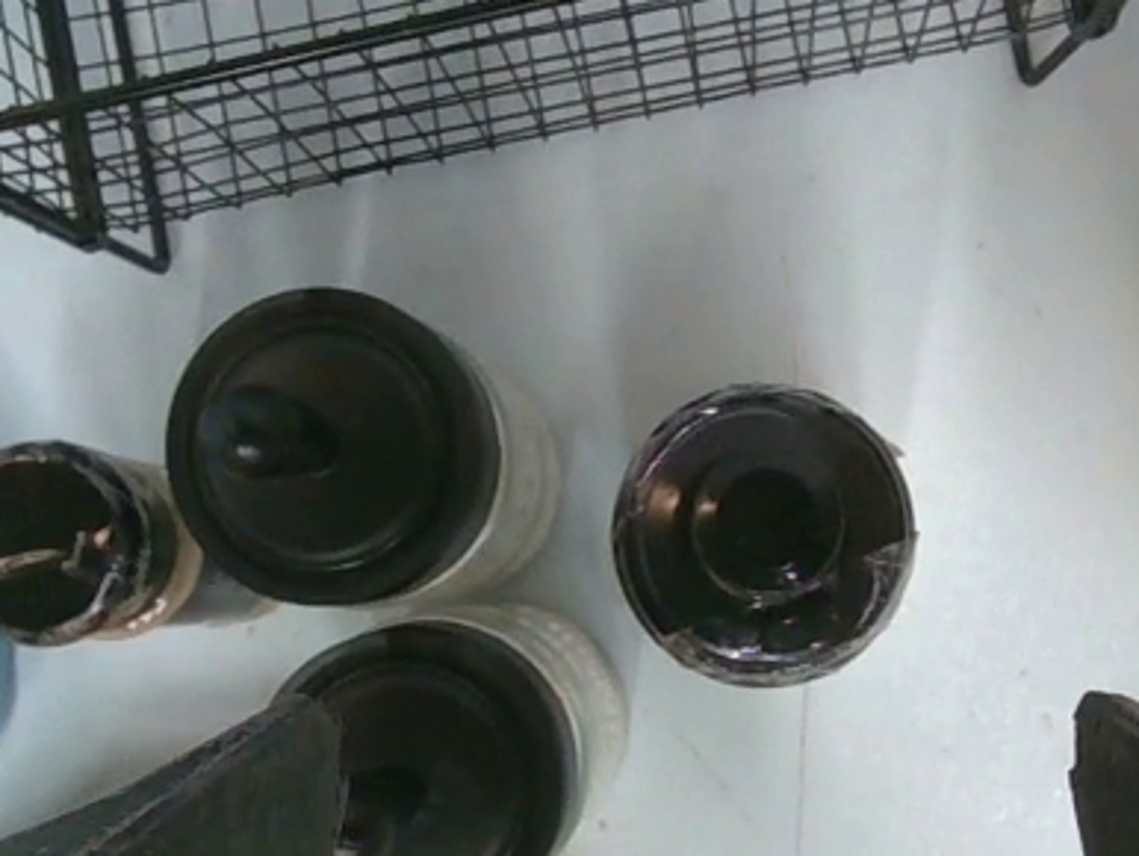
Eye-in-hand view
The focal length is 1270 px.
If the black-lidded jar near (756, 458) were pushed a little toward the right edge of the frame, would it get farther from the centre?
Yes.

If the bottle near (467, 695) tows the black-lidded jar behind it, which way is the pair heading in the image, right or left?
Left.

